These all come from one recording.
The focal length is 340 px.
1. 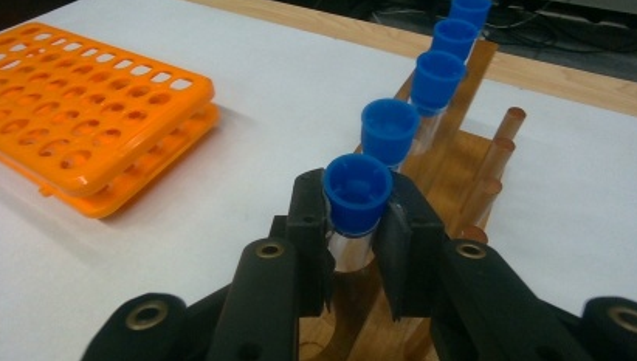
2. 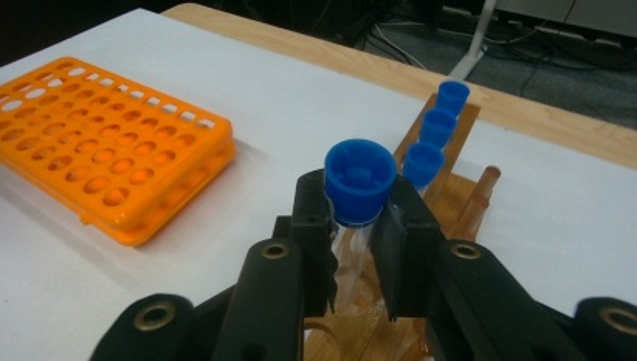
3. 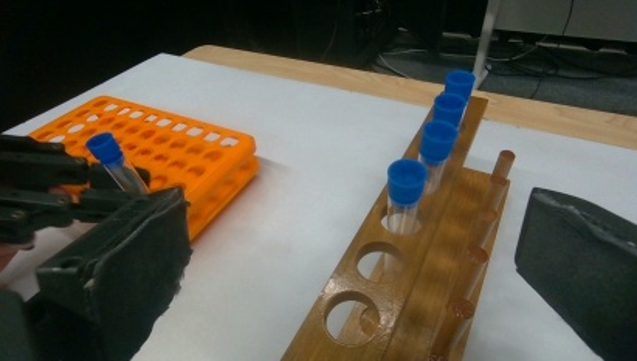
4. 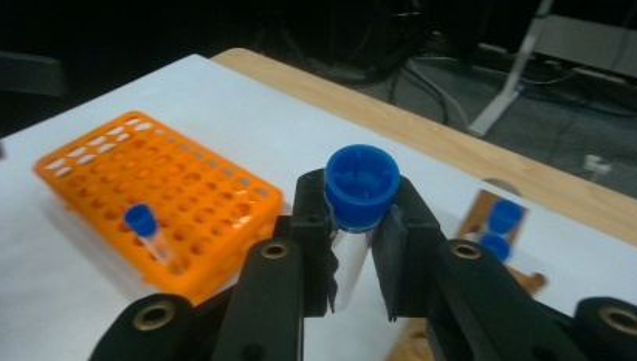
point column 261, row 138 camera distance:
44 cm.
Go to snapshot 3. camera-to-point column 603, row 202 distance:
27 cm.
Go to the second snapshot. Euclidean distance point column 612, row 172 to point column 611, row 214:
5 cm.
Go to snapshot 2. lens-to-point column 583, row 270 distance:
24 cm.
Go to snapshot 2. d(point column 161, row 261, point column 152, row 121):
12 cm.
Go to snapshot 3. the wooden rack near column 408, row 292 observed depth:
15 cm.
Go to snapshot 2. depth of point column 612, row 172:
30 cm.
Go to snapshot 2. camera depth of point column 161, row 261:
26 cm.
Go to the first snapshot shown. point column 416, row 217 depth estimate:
8 cm.
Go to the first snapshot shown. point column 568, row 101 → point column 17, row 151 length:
42 cm.
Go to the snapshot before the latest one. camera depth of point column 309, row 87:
47 cm.
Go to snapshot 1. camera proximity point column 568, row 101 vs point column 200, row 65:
Point column 568, row 101.
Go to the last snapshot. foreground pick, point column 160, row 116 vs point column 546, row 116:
Point column 160, row 116.
